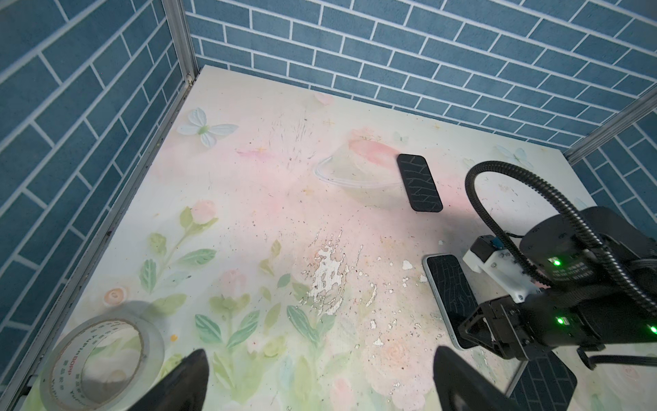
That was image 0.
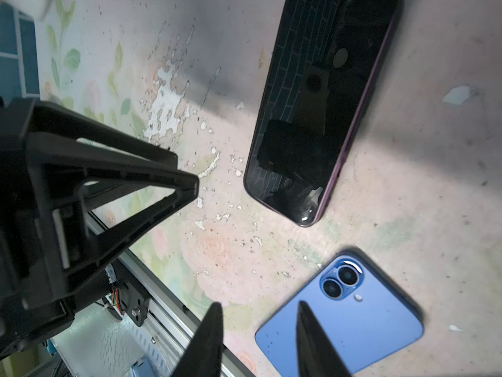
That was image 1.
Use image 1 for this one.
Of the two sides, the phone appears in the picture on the right.
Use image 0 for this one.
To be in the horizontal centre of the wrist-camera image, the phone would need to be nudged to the left.
